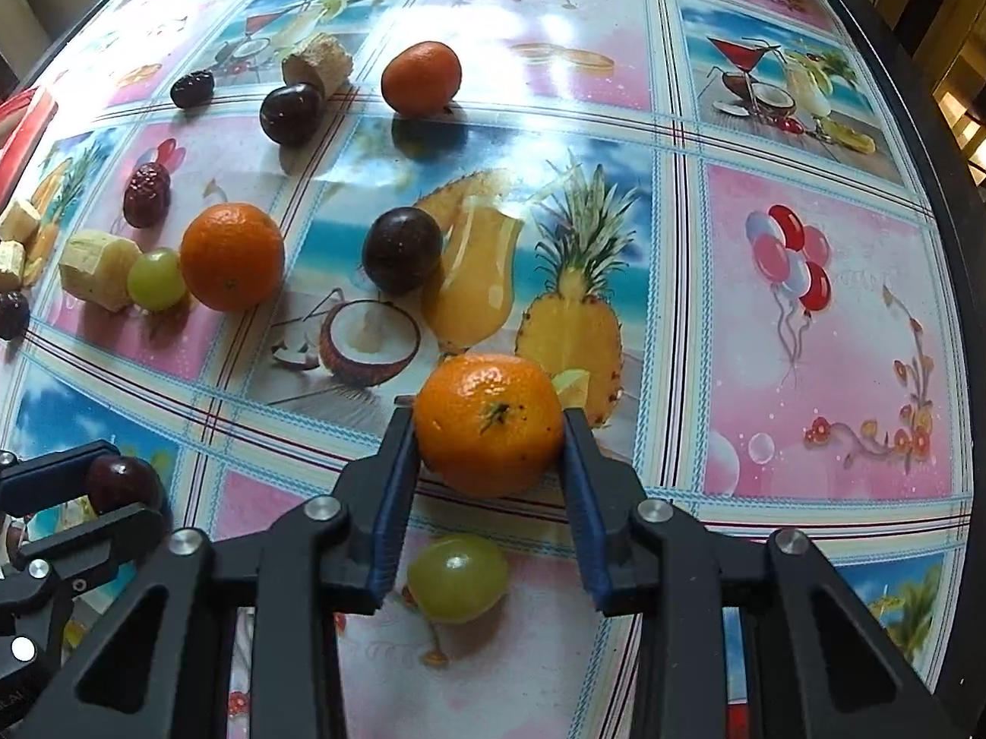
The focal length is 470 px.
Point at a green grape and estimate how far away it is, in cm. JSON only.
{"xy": [459, 575], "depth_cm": 10.0}
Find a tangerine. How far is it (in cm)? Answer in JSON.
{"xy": [421, 77], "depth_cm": 16.5}
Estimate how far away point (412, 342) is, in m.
0.145
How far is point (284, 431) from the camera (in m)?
0.135
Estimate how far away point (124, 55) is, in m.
0.260
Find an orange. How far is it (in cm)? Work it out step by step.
Location: (488, 414)
Edge pixels: (415, 425), (563, 425)
Span in pixels = 563 - 415 = 148 px
Physical span: about 3.5 cm
Distance from the camera = focal length * physical span / span in pixels = 470 * 3.5 / 148 = 11.1 cm
